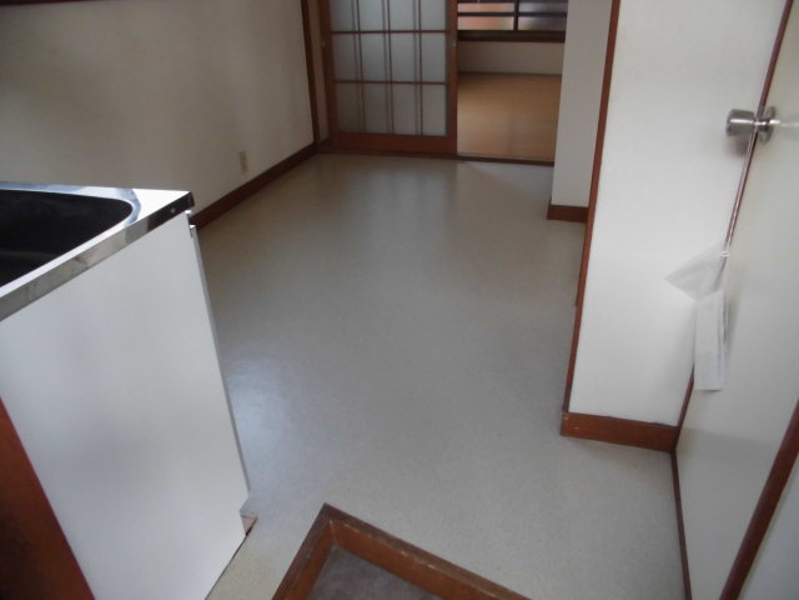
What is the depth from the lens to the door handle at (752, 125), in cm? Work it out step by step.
Opposite edges: (725, 126), (778, 123)
Actual size parallel to the image plane: about 9.3 cm
Size in the image = sqrt((778 - 725)^2 + (126 - 123)^2) = 53 px
Focal length: about 600 px
Depth = focal length * actual size / size in the image = 600 * 9.3 / 53 = 105.3 cm
